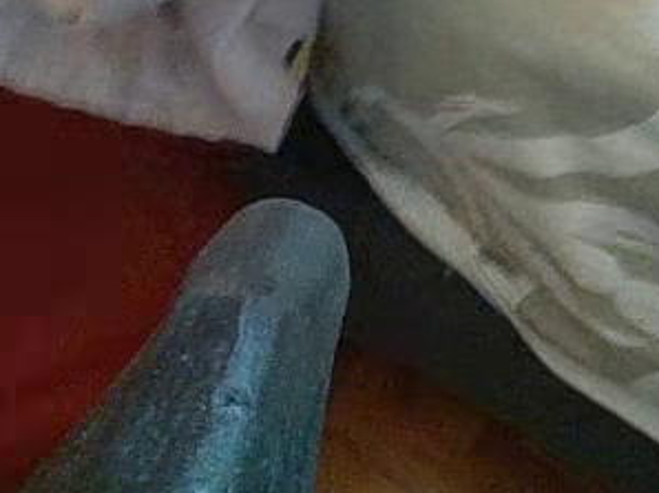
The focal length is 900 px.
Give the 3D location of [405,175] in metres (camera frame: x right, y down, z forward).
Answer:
(0.034, -0.031, 0.395)

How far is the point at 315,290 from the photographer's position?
84 mm

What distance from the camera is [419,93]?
0.34 metres

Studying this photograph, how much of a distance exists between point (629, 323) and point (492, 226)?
69 mm

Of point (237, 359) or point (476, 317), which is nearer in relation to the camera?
point (237, 359)

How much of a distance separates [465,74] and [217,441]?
0.27 m

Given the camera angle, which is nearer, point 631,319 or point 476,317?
point 631,319

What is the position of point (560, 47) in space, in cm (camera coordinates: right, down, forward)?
(7.5, -6.5, 28.1)

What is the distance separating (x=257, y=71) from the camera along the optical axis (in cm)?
33.9

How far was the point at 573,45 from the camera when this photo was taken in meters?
0.28

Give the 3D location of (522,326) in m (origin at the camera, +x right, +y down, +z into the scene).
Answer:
(0.090, 0.037, 0.409)

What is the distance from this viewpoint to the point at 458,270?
413 mm

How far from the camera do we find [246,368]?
0.07m

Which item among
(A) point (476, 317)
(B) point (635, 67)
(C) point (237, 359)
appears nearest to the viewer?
(C) point (237, 359)

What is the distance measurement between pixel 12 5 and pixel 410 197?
0.569 ft

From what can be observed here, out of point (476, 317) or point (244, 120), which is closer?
point (244, 120)

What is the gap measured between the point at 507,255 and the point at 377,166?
0.07 m

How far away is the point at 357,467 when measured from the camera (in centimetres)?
62.3

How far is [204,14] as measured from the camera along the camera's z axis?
11.71 inches

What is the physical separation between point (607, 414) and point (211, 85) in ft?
0.91

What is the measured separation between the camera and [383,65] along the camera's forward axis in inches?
13.47

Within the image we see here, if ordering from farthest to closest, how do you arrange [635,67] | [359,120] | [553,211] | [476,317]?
1. [476,317]
2. [359,120]
3. [553,211]
4. [635,67]
